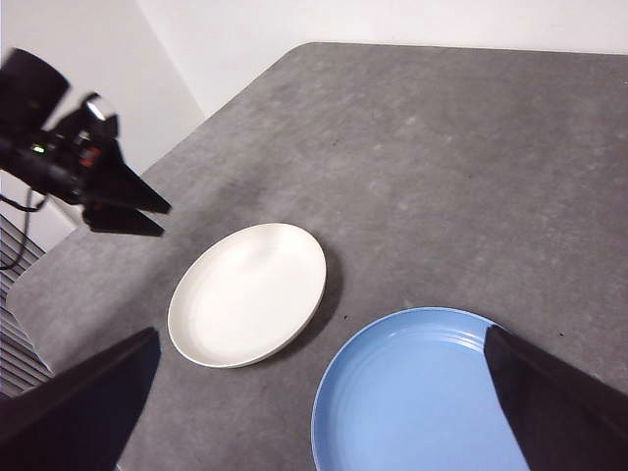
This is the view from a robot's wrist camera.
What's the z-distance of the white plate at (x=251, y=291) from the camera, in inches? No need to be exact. 21 inches from the camera.
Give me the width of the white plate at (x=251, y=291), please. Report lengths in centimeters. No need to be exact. About 20 centimeters, judging by the image.
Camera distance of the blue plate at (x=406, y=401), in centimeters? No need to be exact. About 39 centimeters from the camera.
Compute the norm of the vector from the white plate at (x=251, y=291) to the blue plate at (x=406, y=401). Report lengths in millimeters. Just about 230 millimeters.
